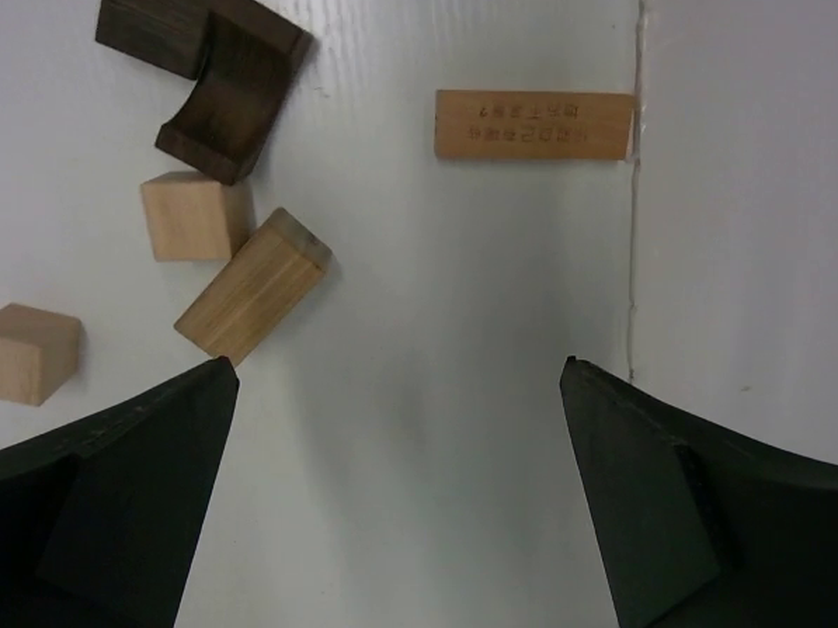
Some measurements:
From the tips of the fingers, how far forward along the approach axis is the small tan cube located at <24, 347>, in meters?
About 0.044 meters along the axis.

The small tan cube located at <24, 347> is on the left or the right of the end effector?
The answer is left.

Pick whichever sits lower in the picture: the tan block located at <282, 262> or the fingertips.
The fingertips are lower in the picture.

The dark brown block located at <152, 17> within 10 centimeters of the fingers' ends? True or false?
false

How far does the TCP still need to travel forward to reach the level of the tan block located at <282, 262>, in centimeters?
The tan block located at <282, 262>: 6.2 centimeters.

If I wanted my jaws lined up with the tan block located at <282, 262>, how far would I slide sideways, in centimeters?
It comes to 4.4 centimeters to the left.

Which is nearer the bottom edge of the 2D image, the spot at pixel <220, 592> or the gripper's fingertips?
The spot at pixel <220, 592> is nearer the bottom of the 2D image than the gripper's fingertips.

